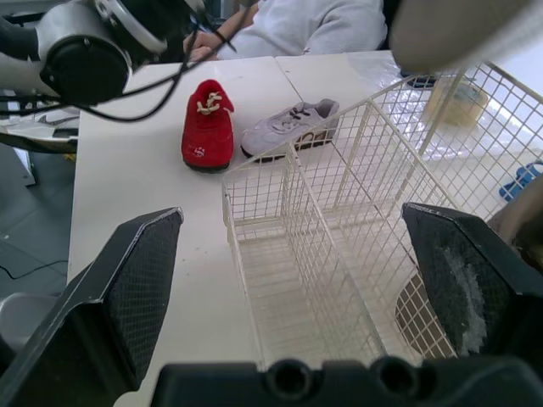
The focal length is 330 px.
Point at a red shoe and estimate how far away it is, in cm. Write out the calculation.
Position in the image: (208, 133)
Endpoints: (185, 126), (232, 126)
Apparent size = 232 − 185 = 47 px
True size ≈ 6.5 cm
Depth = focal length × true size ÷ apparent size = 330 × 6.5 ÷ 47 = 45.6 cm
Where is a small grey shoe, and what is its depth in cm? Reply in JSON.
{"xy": [297, 123], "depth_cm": 47.7}
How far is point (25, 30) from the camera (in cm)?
26.5
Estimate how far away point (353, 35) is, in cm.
82.0
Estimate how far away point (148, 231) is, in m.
0.078
